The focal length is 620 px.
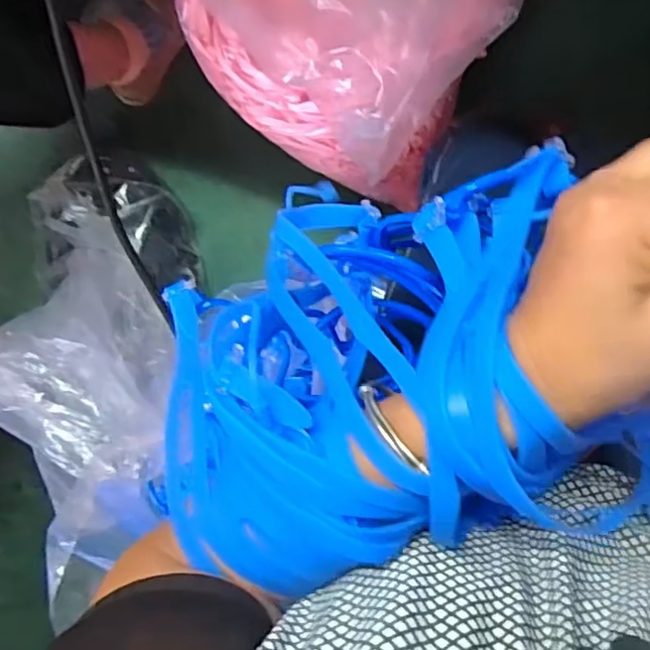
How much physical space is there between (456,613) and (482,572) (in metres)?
0.031

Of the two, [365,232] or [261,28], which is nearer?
[365,232]

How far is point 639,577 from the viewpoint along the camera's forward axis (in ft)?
0.880

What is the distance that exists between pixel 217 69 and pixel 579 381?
76.4cm

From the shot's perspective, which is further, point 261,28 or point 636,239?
point 261,28

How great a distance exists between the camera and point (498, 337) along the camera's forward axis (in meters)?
0.213

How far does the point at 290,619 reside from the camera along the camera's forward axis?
0.259 metres

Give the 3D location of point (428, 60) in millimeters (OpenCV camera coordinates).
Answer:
(125, -298, 731)

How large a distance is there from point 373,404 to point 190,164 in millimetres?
894

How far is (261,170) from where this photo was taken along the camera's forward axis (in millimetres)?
1128

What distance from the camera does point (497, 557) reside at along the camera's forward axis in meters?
0.267

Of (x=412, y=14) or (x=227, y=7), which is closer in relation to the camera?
(x=412, y=14)

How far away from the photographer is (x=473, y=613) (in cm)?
22.8

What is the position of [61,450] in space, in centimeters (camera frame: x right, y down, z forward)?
(-28.0, 14.2, 73.4)

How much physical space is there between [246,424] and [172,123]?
878 millimetres

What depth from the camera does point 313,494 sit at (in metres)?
0.255

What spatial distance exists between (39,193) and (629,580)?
1.017 metres

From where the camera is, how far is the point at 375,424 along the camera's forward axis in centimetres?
24.4

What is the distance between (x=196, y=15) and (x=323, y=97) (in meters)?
0.221

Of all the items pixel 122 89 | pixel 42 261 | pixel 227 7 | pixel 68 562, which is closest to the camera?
pixel 68 562

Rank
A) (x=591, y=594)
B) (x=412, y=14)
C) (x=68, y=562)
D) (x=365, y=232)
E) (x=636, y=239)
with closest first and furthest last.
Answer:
(x=636, y=239) < (x=591, y=594) < (x=365, y=232) < (x=68, y=562) < (x=412, y=14)

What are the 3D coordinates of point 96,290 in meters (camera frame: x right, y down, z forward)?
(-0.281, -0.038, 0.874)

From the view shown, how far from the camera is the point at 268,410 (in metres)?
0.264
